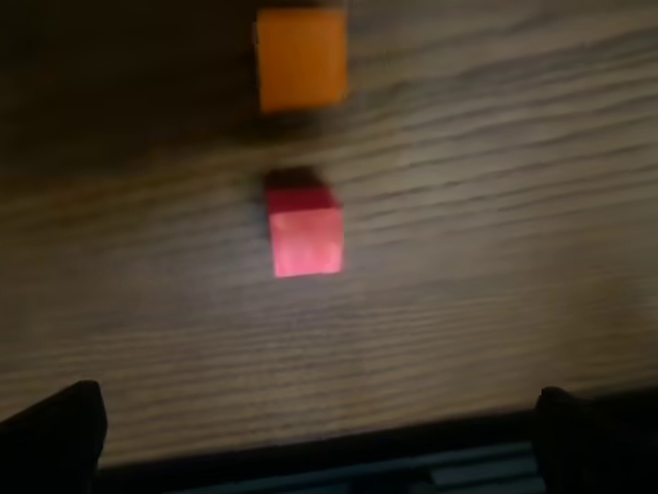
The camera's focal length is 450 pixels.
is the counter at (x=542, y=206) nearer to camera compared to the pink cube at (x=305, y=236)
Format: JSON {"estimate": false}
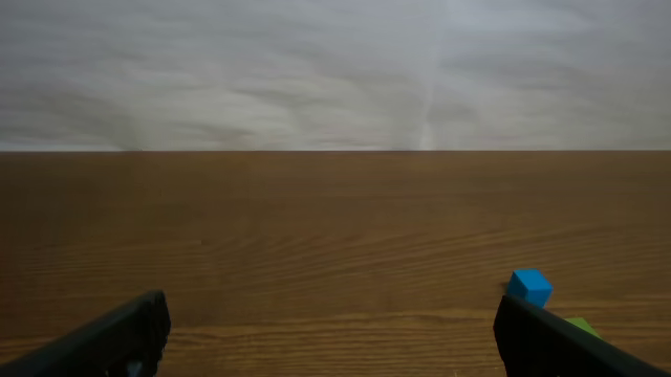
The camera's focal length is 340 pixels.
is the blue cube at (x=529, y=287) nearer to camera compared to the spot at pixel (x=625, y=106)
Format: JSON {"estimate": true}
